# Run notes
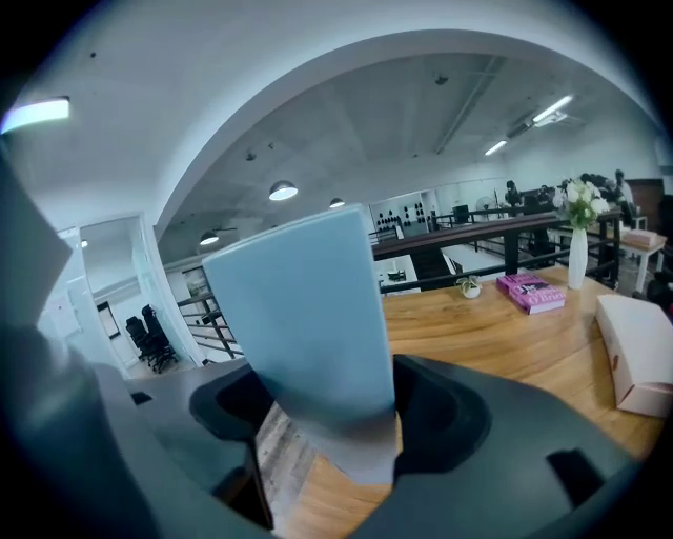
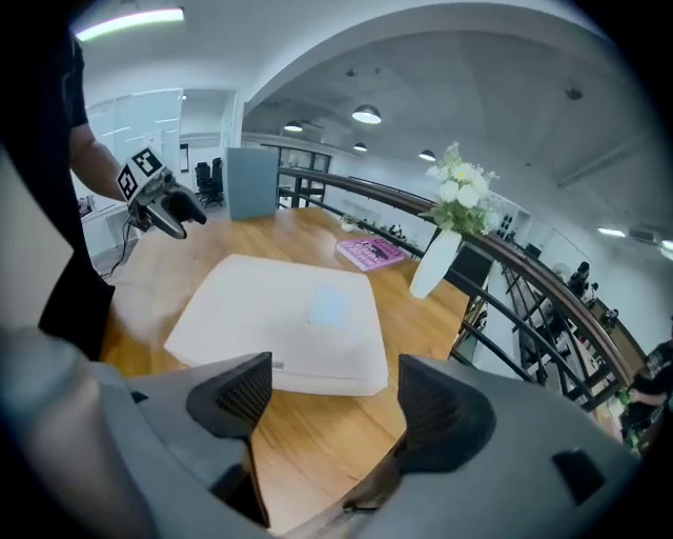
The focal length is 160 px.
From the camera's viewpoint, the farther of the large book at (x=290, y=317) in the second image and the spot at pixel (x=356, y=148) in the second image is the spot at pixel (x=356, y=148) in the second image.
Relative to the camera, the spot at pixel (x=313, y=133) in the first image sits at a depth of 260 cm.
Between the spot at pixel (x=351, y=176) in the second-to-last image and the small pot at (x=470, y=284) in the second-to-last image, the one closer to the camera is the small pot at (x=470, y=284) in the second-to-last image.
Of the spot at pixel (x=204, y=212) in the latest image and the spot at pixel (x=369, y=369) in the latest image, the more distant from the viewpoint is the spot at pixel (x=204, y=212) in the latest image.
